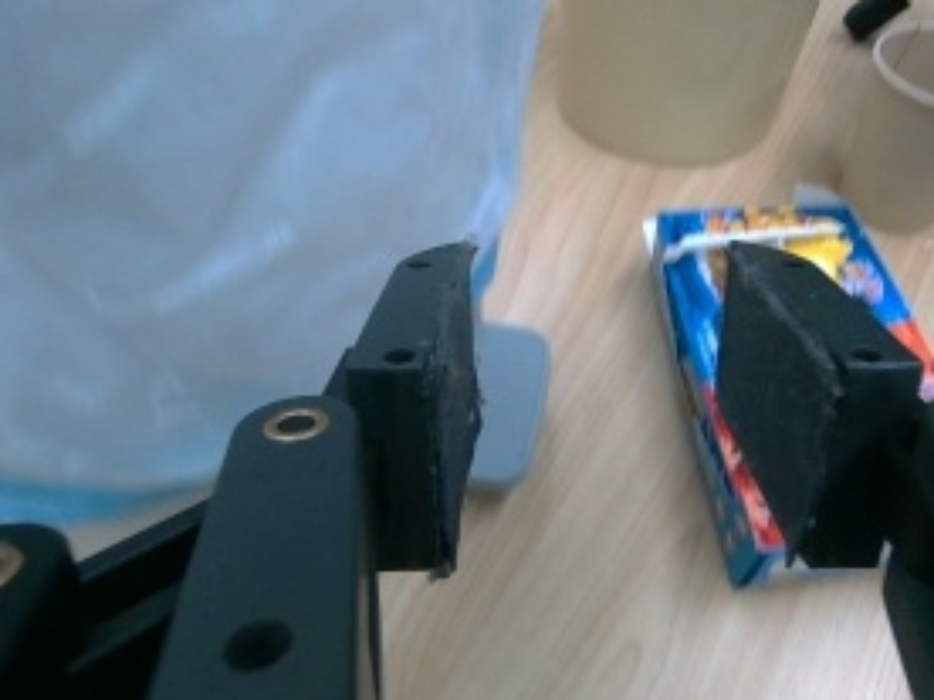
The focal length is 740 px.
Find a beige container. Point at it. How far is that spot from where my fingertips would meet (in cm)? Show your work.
Where the fingertips would meet: at (614, 338), depth ≈ 11.2 cm
Beige container: at (685, 32), depth ≈ 34.3 cm
Ahead = object depth − fingertip depth = 34.3 − 11.2 = 23.1 cm
Right of the fingertips ≈ 5.4 cm
Down from the fingertips ≈ -13.9 cm
Total distance = √(ahead² + right² + down²) = √(23.1² + 5.4² + (-13.9)²) = 27.5 cm
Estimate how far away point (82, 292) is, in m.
0.105
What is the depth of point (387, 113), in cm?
12.1
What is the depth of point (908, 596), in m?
0.075
